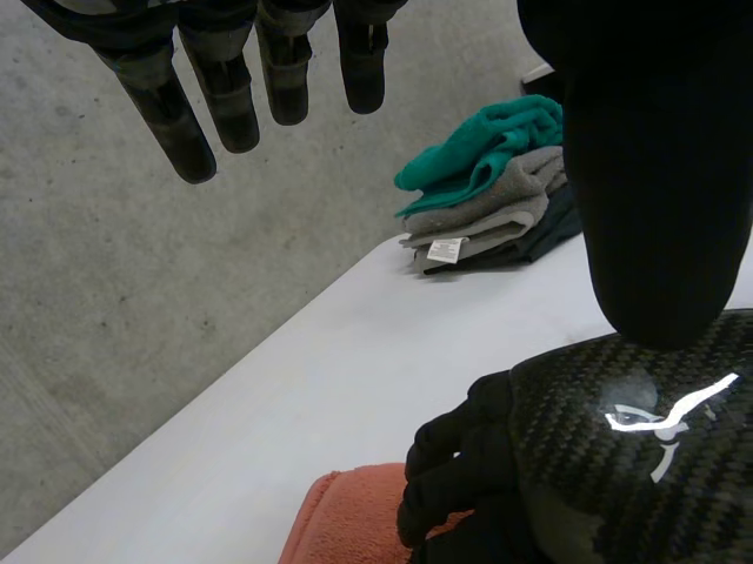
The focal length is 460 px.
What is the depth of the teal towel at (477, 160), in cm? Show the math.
Real size ≈ 8.1 cm
Opposite edges: (458, 128), (492, 184)
Size in the image = √((492 - 458)² + (184 - 128)²) = 66 px
Distance = focal length · real size / size in the image = 460 · 8.1 / 66 = 56.5 cm
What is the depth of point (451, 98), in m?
1.250
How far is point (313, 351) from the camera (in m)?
0.600
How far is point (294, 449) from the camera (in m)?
0.413
